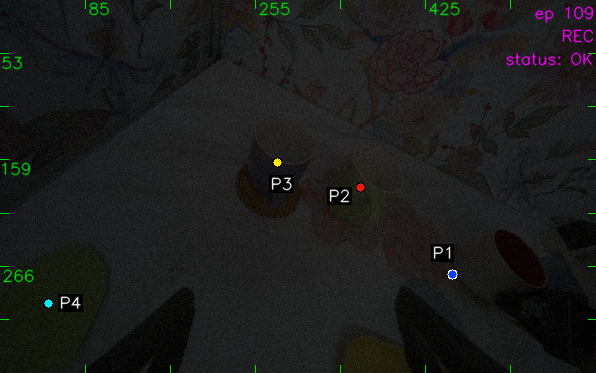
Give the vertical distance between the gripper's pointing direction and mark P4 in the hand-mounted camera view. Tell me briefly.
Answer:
3.4 inches down in the wrist view.
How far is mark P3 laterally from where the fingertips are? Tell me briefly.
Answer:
I'd say 0.7 inches left.
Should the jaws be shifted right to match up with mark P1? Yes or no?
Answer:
yes
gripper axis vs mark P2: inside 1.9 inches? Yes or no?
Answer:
no
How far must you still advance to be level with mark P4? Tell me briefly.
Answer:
2.5 inches ahead.
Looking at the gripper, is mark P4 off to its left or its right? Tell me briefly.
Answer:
I'd say left.
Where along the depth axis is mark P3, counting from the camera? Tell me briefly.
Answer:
10.1 inches from the camera.
